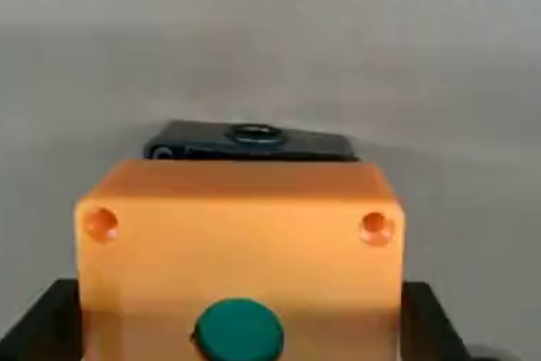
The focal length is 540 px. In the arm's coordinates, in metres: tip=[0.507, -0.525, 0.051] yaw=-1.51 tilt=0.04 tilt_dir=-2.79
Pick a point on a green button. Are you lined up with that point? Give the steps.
Green button: pixel (241, 335)
Where the gripper would land: (246, 290)
Error right in the picture ≈ 0.000 m
Error up in the picture ≈ 0.002 m
Picture right, in the arm's axes = (cos(yaw), sin(yaw)) = (cos(-1.51), sin(-1.51)) = (0.061, -0.998)
Picture up, in the arm's axes = (-sin(yaw), cos(yaw)) = (0.998, 0.061)
Move = error right × picture right + error up × picture up = 0.000 × (0.061, -0.998) + 0.002 × (0.998, 0.061) = (0.002, 0.000) m
New position = tip + move = (0.507, -0.525) + (0.002, 0.000) = (0.509, -0.525) m
Distance to move = √(0.002² + 0.000²) = 0.002 m
Lined up (within 0.02 m)? 0.002 < 0.02, so yes
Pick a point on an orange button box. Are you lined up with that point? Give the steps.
Orange button box: pixel (238, 218)
Where the gripper would land: (246, 290)
Error right in the picture ≈ 0.000 m
Error up in the picture ≈ 0.031 m
Picture right, in the arm's axes = (cos(yaw), sin(yaw)) = (cos(-1.51), sin(-1.51)) = (0.061, -0.998)
Picture up, in the arm's axes = (-sin(yaw), cos(yaw)) = (0.998, 0.061)
Move = error right × picture right + error up × picture up = 0.000 × (0.061, -0.998) + 0.031 × (0.998, 0.061) = (0.031, 0.002) m
New position = tip + move = (0.507, -0.525) + (0.031, 0.002) = (0.538, -0.523) m
Distance to move = √(0.031² + 0.002²) = 0.031 m
Lined up (within 0.02 m)? 0.031 ≥ 0.02, so no
